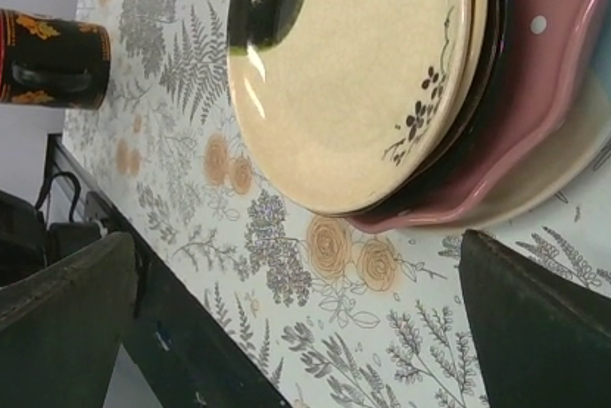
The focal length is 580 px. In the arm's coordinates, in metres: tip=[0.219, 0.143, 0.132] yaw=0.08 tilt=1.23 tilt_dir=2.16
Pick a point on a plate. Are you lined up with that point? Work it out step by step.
Plate: at (352, 0)
Where the gripper would land if lowered straight down: (554, 238)
Error right in the image ≈ -0.058 m
Error up in the image ≈ 0.101 m
Image right, in the arm's axes = (cos(yaw), sin(yaw)) = (cos(0.08), sin(0.08)) = (0.997, 0.080)
Image up, in the arm's axes = (-sin(yaw), cos(yaw)) = (-0.080, 0.997)
Move = error right × image right + error up × image up = -0.058 × (0.997, 0.080) + 0.101 × (-0.080, 0.997) = (-0.066, 0.096) m
New position = tip + move = (0.219, 0.143) + (-0.066, 0.096) = (0.153, 0.239) m
Length of the move = √((-0.066)² + 0.096²) = 0.116 m
Lined up (within 0.02 m)? 0.116 ≥ 0.02, so no
